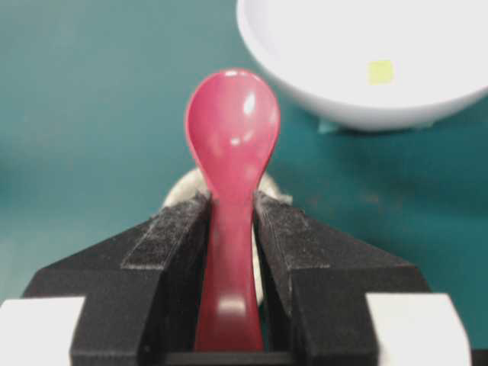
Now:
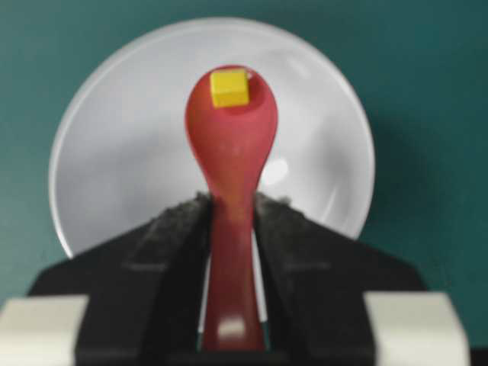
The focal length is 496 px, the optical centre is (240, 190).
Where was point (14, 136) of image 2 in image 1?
[176, 29]
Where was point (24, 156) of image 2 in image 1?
[183, 44]
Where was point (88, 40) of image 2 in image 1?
out of view
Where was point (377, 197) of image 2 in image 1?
out of view
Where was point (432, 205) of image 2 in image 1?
out of view
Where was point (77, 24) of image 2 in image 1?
out of view
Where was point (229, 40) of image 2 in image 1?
out of view
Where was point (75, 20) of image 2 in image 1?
out of view
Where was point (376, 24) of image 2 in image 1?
out of view
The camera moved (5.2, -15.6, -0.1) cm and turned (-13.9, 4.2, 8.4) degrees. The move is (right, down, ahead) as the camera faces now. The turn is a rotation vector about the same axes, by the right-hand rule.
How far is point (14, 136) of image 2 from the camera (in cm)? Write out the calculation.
Match in image 1: (176, 29)
Lens distortion: small
Without the rotation = (176, 29) rotated by (13.9, -4.2, -8.4) degrees = (93, -106)
Disparity in y = -106 − 136 = -242 px
Pixels from centre = -106 − 190 = -296 px
Depth = (focal length × move down − pixels from centre × move ahead) ÷ disparity = (496 × (-15.6) − (-296) × (-0.1)) ÷ (-242) = (-7737.6 − 29.6) ÷ (-242) = -7767.2 ÷ (-242) = 32.1 cm
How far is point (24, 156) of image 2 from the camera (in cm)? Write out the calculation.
Match in image 1: (183, 44)
Lens distortion: small
Without the rotation = (183, 44) rotated by (13.9, -4.2, -8.4) degrees = (104, -88)
Disparity in y = -88 − 156 = -244 px
Pixels from centre = -88 − 190 = -278 px
Depth = (focal length × move down − pixels from centre × move ahead) ÷ disparity = (496 × (-15.6) − (-278) × (-0.1)) ÷ (-244) = (-7737.6 − 27.8) ÷ (-244) = -7765.4 ÷ (-244) = 31.8 cm
